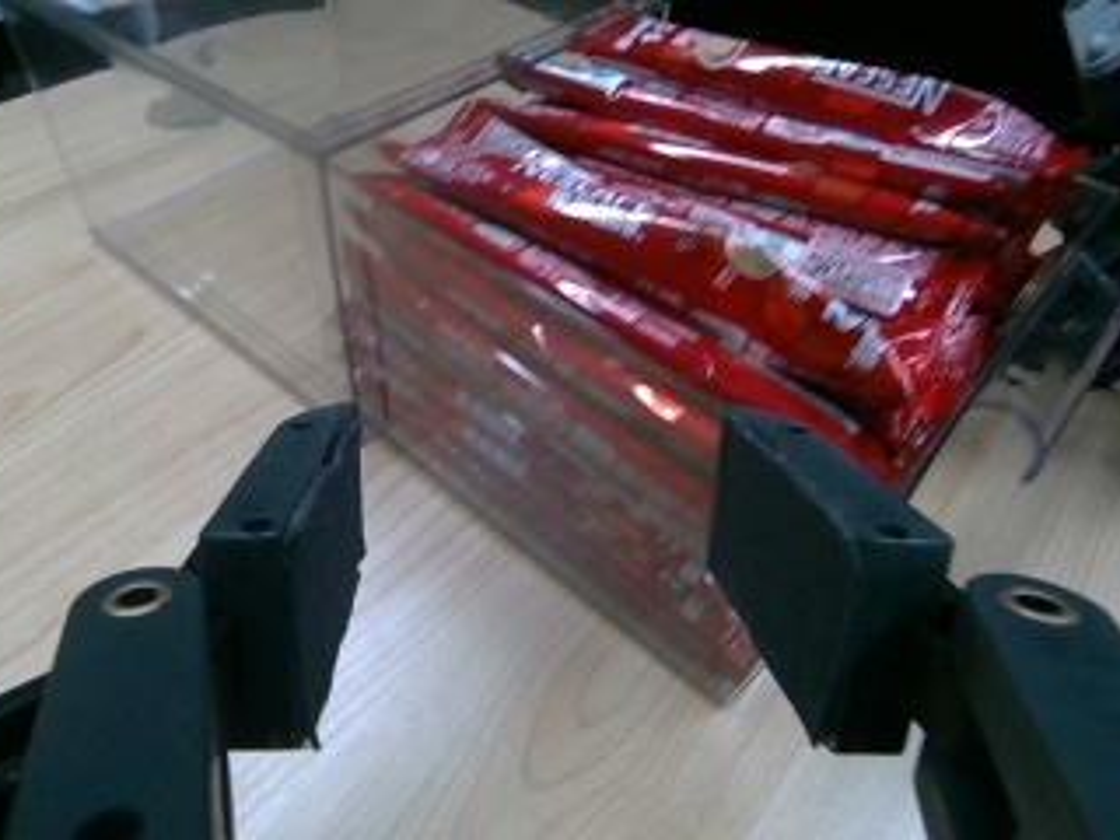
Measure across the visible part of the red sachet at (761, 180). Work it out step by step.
Real size ≈ 13.5 cm
Edges: (490, 108), (997, 243)
Size in the image = √((997 − 490)² + (243 − 108)²) = 525 px
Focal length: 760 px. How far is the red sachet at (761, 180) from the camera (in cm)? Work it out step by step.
Distance = focal length × real size ÷ size in the image = 760 × 13.5 ÷ 525 = 19.5 cm
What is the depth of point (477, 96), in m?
0.218
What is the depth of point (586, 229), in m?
0.174
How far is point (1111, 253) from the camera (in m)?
0.229
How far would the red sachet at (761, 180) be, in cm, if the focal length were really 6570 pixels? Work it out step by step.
Distance = focal length × real size ÷ size in the image = 6570 × 13.5 ÷ 525 = 168.9 cm
